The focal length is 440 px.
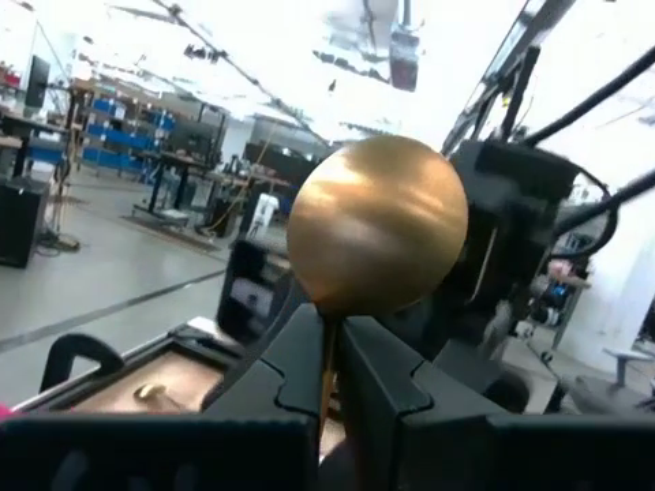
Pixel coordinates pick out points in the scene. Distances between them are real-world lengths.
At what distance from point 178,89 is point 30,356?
4197mm

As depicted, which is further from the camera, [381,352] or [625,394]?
[625,394]

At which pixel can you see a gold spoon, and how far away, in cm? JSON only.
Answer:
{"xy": [378, 217], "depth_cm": 9.2}

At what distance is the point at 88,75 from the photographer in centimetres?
509.5

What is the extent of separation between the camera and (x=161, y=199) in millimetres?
6011

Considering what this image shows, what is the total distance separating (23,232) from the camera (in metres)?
3.006

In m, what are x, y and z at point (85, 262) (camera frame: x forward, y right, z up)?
(3.534, -2.025, -0.143)

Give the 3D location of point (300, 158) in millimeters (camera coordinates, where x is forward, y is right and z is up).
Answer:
(5660, -350, 1105)

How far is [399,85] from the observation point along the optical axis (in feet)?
16.599

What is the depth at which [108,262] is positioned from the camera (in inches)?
145.83

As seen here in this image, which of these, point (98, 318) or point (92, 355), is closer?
point (92, 355)

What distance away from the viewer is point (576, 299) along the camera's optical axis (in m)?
4.803

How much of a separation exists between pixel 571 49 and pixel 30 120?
193.44 inches

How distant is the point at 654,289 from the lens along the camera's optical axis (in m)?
4.378

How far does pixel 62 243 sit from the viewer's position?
12.038 ft

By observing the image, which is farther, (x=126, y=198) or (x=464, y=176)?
(x=126, y=198)

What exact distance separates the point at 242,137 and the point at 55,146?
2.277 metres

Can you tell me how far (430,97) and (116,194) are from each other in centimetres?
422.1
